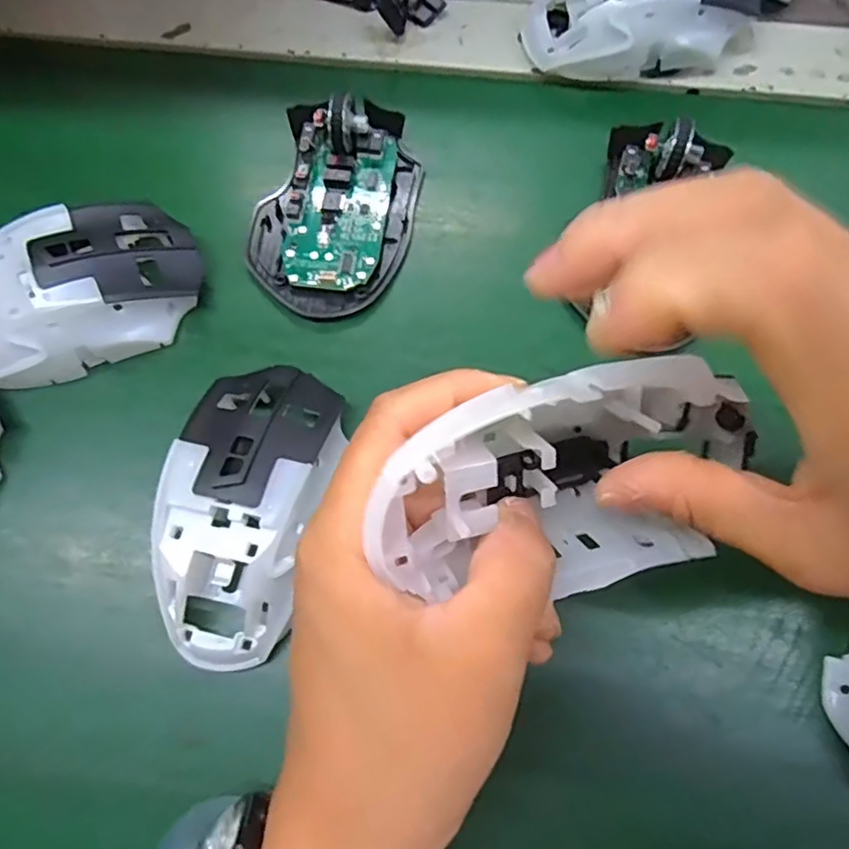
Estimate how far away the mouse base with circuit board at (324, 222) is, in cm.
28.6
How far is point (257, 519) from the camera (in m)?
0.216
